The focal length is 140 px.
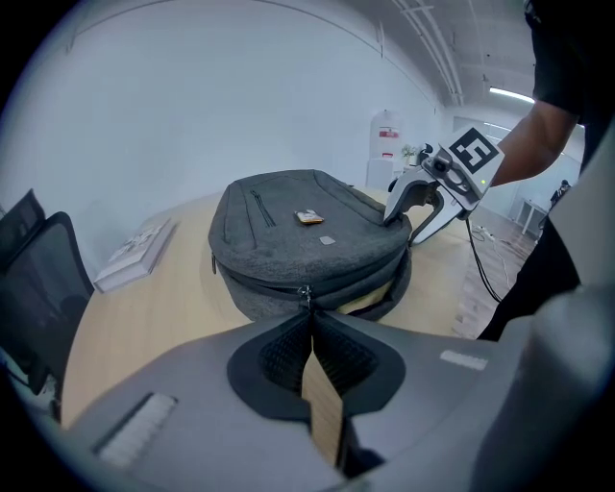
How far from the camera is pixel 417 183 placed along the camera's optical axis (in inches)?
7.54

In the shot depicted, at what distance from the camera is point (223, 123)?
1.828ft

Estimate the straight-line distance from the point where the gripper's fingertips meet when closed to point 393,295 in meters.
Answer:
0.106

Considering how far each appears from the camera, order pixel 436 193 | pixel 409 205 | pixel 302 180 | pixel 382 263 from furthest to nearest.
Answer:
pixel 302 180 → pixel 409 205 → pixel 436 193 → pixel 382 263

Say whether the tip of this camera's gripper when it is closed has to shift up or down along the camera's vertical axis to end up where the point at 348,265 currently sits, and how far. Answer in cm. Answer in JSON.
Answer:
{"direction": "up", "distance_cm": 3.1}

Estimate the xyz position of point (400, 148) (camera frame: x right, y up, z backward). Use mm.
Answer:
(846, 885, -1084)

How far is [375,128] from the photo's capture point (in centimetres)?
103.0

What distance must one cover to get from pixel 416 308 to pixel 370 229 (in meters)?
0.135

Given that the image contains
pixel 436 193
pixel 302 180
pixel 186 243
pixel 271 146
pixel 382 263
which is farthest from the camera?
pixel 271 146

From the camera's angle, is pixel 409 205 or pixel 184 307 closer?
pixel 184 307

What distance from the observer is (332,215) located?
10.73 inches

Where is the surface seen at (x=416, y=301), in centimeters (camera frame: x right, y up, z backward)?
(13.7, -7.5, -15.5)

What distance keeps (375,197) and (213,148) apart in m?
0.809

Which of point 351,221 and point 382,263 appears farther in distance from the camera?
point 351,221

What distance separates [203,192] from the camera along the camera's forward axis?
26.53 inches

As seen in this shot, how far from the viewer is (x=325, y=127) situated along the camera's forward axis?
86.4 centimetres

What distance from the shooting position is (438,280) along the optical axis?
172mm

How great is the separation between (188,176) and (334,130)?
3.295ft

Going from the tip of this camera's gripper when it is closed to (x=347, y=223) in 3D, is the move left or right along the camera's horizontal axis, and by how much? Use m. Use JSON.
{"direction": "right", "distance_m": 0.059}

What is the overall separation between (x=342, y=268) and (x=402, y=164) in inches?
62.03

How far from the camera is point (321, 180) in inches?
15.65

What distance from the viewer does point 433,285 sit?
167 millimetres

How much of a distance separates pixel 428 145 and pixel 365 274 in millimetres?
2899

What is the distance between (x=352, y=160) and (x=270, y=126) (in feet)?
2.440

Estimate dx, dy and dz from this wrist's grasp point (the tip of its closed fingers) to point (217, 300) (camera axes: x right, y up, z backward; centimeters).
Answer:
(-13.1, -2.4, -6.0)

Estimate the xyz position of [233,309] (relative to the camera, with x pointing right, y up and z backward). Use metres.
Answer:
(-0.095, -0.083, -0.159)
